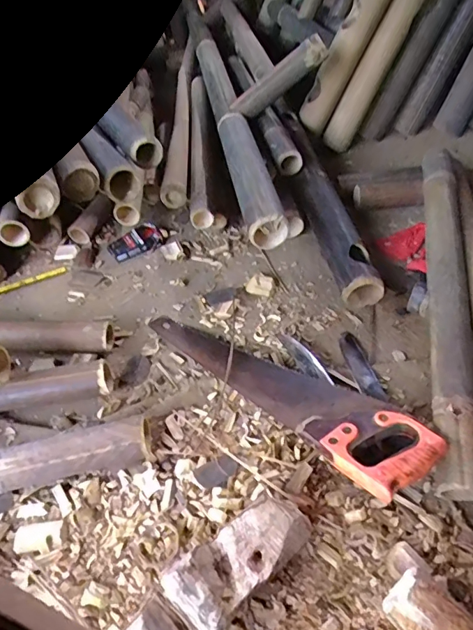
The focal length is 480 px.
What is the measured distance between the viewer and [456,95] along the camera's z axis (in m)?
1.195

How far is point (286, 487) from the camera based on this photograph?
610 millimetres

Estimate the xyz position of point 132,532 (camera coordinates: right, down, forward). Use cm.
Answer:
(-12.8, 26.8, 58.4)

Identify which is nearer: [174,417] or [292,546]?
[292,546]

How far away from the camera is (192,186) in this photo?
40.11 inches

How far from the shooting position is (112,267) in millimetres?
969

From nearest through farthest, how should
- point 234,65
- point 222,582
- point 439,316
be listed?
point 222,582
point 439,316
point 234,65

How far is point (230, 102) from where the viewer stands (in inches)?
42.77

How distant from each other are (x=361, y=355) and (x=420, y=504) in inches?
9.48

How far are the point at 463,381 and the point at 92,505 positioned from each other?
0.505 meters

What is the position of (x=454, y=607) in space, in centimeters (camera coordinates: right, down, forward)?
(21.0, 28.2, 45.8)

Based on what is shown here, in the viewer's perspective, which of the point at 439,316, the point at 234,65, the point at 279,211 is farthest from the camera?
the point at 234,65

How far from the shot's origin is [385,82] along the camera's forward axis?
3.722 ft

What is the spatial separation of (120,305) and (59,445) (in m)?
0.333

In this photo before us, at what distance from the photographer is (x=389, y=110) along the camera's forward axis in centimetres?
119.6

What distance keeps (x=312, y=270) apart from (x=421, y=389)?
1.056 ft

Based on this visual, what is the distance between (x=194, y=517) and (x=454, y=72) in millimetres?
1176

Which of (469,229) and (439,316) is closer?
(439,316)

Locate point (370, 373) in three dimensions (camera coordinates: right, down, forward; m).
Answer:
(0.204, 0.089, 0.727)

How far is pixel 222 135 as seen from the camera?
1.038 m

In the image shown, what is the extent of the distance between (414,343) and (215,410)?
0.339m

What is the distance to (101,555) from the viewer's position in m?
0.569

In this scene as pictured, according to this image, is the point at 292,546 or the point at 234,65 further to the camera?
the point at 234,65
